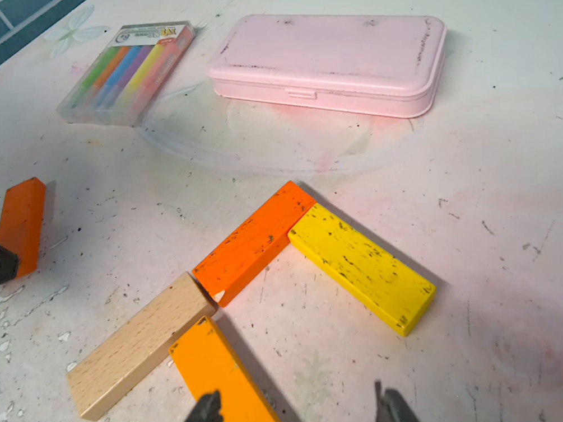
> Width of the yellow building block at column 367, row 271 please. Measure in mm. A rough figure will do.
31
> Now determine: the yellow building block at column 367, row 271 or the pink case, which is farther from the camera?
pink case
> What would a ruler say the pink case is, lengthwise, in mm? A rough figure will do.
198
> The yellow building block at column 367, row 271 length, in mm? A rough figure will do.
89
